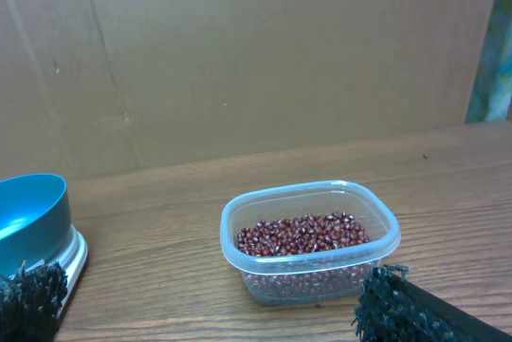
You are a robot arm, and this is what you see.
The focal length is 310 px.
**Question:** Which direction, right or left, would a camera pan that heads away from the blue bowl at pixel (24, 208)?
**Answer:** Right.

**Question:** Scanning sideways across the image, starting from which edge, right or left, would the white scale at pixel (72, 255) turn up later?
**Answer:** Right.

